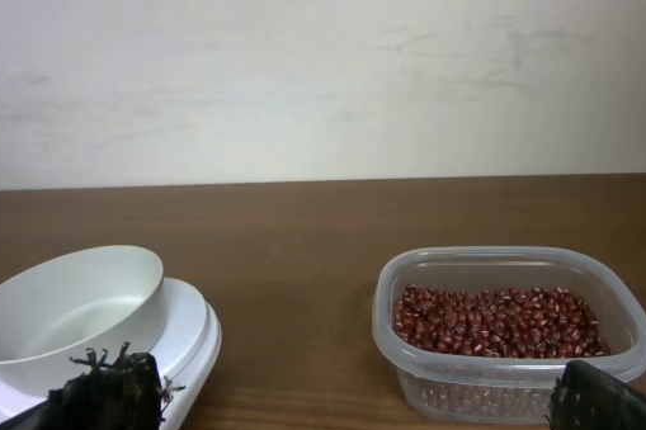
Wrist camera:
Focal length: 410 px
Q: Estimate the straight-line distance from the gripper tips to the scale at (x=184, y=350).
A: 23.9 cm from the fingertips.
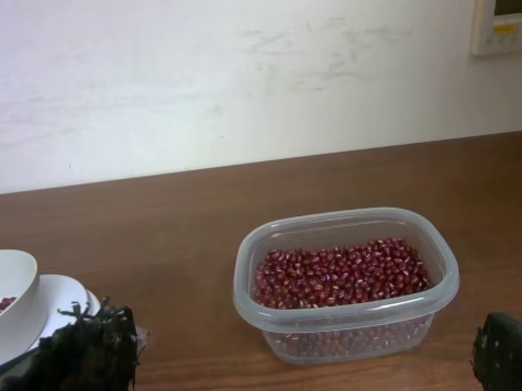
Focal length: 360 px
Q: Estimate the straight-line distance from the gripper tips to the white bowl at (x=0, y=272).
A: 33.1 cm from the fingertips.
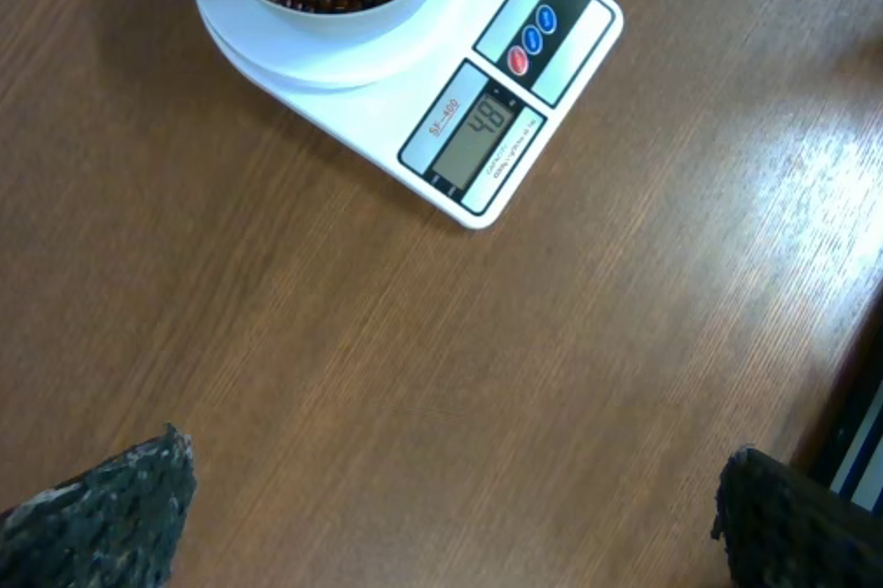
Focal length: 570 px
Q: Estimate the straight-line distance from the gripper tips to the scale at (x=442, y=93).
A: 24.7 cm from the fingertips.
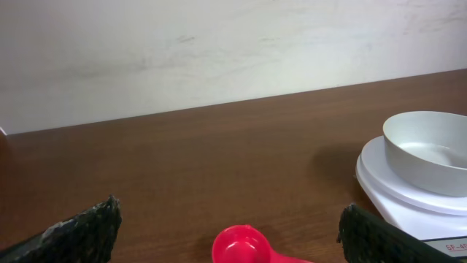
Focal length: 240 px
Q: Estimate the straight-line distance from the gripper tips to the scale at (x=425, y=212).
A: 26.7 cm from the fingertips.
